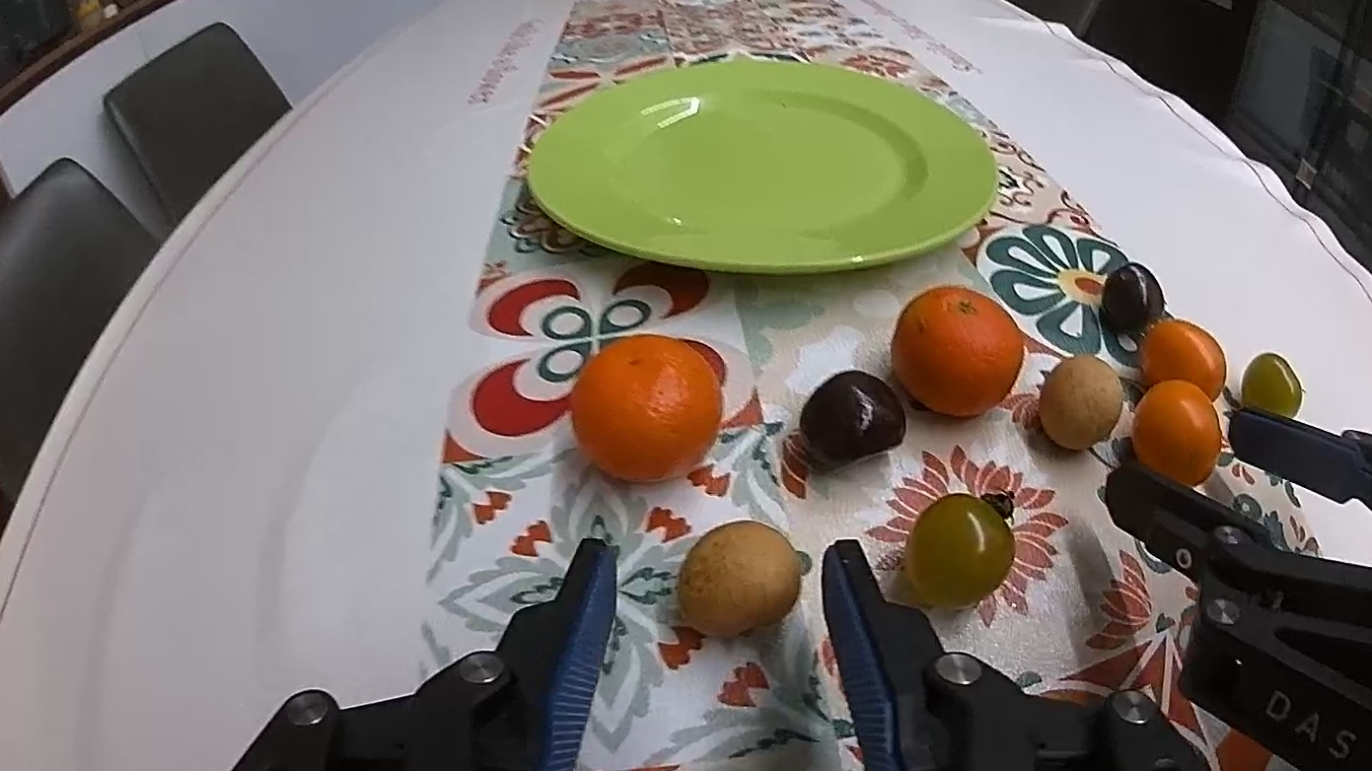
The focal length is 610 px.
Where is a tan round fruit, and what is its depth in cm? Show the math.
Pixel: (738, 583)
Edges: (678, 590), (800, 566)
Apparent span = sqrt((800 - 678)^2 + (590 - 566)^2) = 124 px
Actual span: about 2.7 cm
Depth = focal length * actual span / apparent span = 610 * 2.7 / 124 = 13.3 cm
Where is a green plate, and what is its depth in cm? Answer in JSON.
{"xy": [727, 165], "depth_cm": 27.2}
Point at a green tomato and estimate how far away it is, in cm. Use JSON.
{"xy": [963, 542], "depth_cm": 12.4}
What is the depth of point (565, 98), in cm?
36.4
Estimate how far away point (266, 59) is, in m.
0.886
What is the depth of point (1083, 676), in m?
0.121
